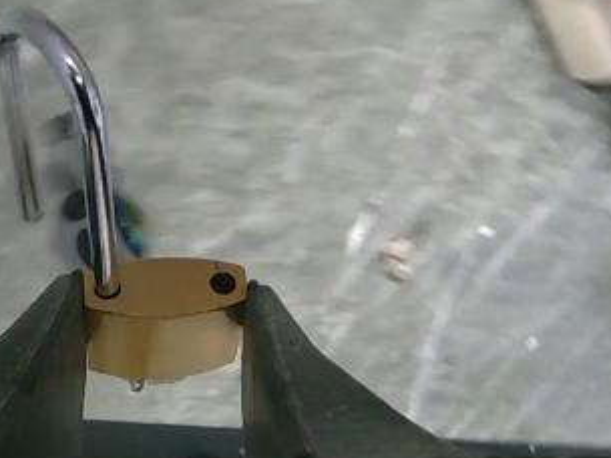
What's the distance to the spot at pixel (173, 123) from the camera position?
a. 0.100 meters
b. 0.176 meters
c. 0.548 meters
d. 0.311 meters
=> d
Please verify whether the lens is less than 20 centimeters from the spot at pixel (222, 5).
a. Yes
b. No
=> b
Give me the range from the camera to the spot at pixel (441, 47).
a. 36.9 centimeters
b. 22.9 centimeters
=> a
